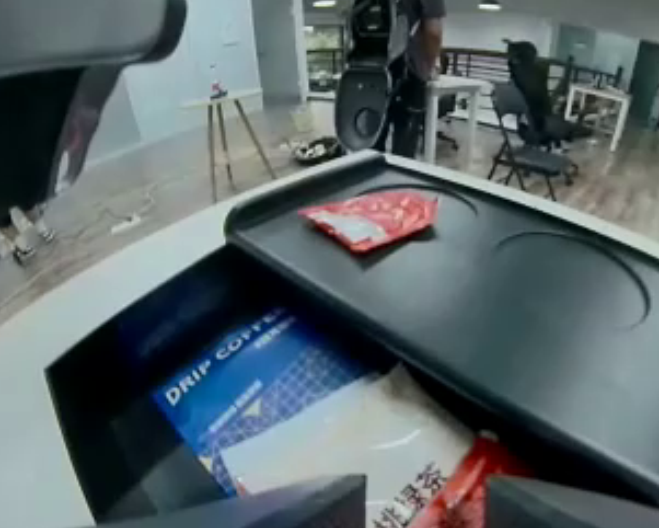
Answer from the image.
Going straight from the blue packet at 257,371 to the white-and-red packet at 417,513 covers 0.108 meters.
The estimated distance from the point at 224,29 to the point at 163,406 is 6.327 meters.
The white-and-red packet at 417,513 appears at a camera distance of 0.100 meters.
When the point at 616,141 and the blue packet at 257,371 are compared by camera distance, the farther is the point at 616,141.
The point at 145,323 is at a depth of 0.180 meters.
Between the point at 642,152 and the point at 224,29, the object deeper in the scene is the point at 224,29.
The image puts the point at 163,406 at a depth of 0.167 meters.
